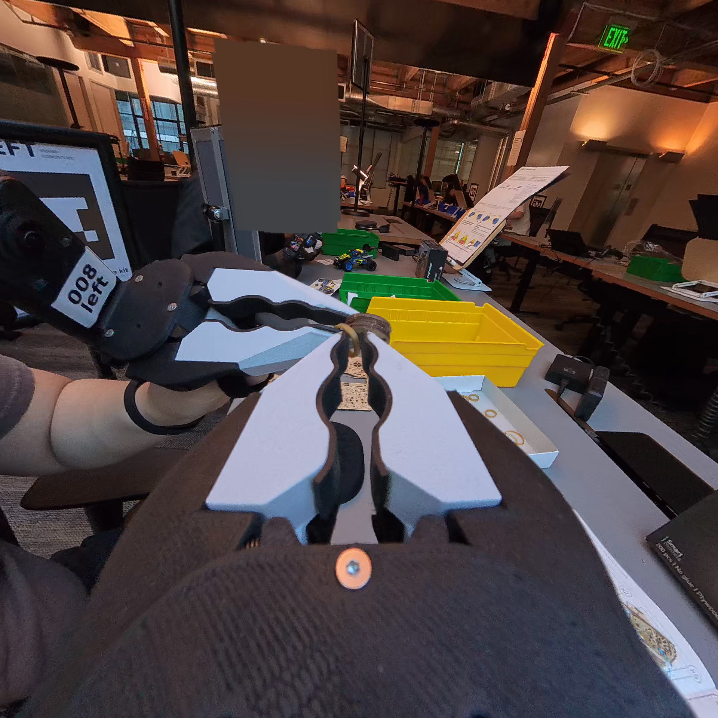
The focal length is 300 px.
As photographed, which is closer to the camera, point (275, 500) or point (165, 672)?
point (165, 672)

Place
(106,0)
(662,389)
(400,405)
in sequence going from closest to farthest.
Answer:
(400,405), (662,389), (106,0)

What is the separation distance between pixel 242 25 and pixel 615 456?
5592 millimetres

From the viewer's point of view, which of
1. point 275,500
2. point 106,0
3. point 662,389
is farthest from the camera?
point 106,0

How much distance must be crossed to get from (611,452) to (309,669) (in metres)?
0.601

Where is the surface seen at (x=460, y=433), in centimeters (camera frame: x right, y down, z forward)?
(2.7, 2.0, 8.0)

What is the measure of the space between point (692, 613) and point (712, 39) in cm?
714.6

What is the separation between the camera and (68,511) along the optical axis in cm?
101.4

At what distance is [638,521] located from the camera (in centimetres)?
36.5

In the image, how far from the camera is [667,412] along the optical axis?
1.826m

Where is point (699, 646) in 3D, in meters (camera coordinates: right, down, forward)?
(0.298, 0.252, 0.264)

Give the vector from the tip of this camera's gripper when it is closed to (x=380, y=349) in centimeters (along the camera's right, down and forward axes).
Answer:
(1.0, 1.0, -3.6)

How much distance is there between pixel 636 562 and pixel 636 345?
2744 millimetres

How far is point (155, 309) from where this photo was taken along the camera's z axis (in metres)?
0.180

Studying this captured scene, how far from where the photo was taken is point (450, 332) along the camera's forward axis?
2.380 feet

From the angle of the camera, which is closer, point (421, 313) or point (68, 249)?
point (68, 249)

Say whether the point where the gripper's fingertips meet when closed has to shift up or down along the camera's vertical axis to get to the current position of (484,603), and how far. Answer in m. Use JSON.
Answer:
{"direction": "down", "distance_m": 0.051}

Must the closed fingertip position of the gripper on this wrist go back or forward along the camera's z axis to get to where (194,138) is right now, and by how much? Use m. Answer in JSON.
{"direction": "forward", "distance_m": 0.504}

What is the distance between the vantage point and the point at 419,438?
0.079m

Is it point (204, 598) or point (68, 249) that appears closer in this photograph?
point (204, 598)

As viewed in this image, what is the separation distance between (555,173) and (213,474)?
134.0 centimetres

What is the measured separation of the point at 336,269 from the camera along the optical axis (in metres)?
1.275

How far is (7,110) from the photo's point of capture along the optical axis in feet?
13.500

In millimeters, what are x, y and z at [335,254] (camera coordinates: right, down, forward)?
(-116, -520, 1499)

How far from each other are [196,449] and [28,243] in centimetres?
14.4

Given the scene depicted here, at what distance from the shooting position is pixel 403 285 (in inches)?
35.27

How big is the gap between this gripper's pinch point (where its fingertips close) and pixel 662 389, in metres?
2.651
